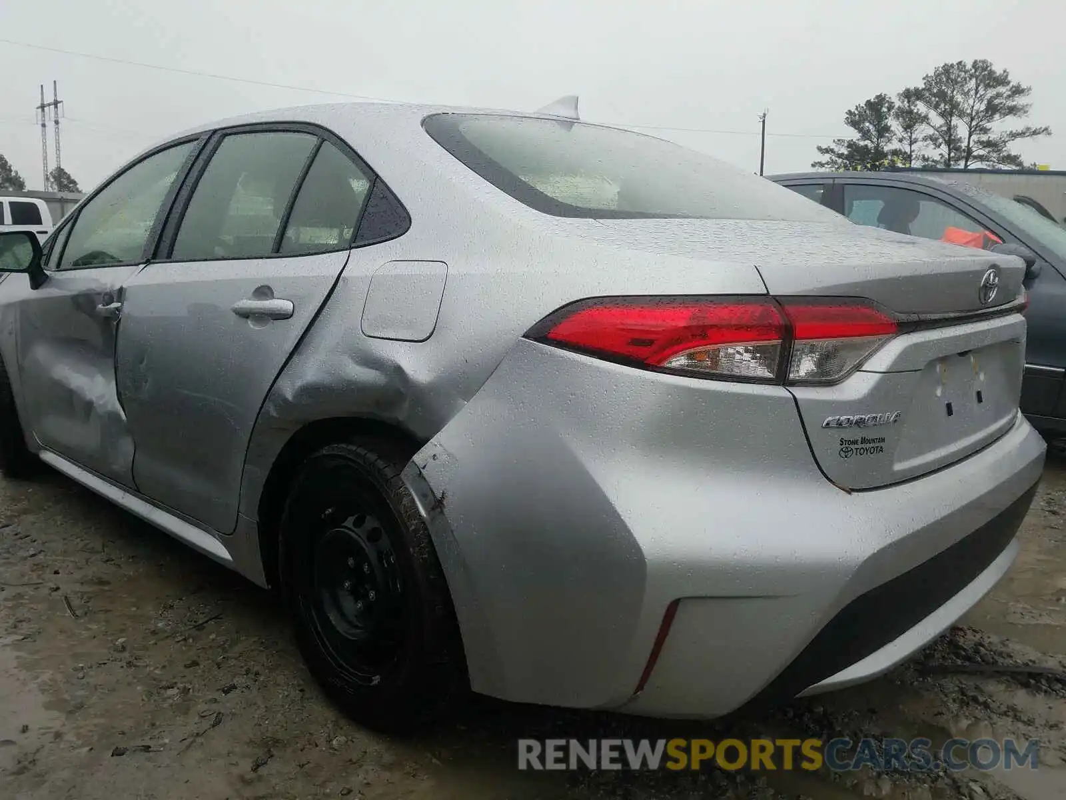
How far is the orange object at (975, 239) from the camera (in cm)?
422.7
